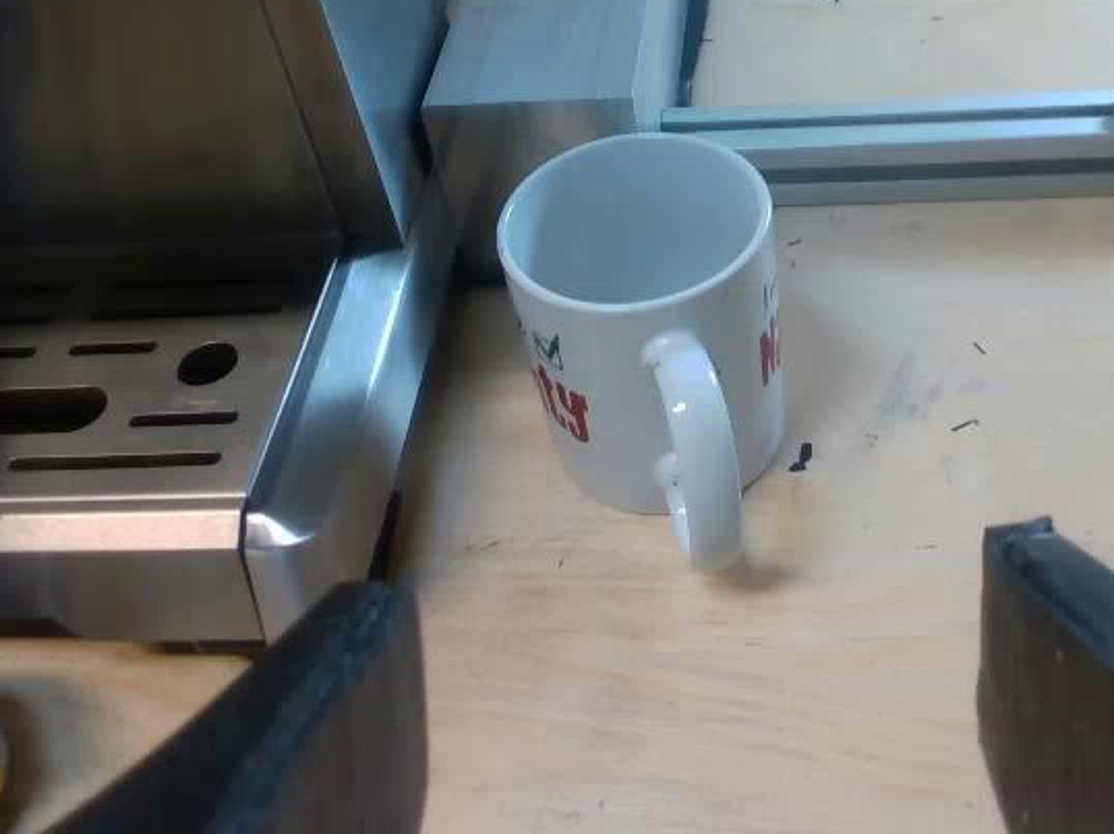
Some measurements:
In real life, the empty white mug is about 0.12m long.
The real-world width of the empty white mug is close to 0.07m.
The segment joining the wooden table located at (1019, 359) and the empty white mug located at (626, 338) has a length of 0.16m.
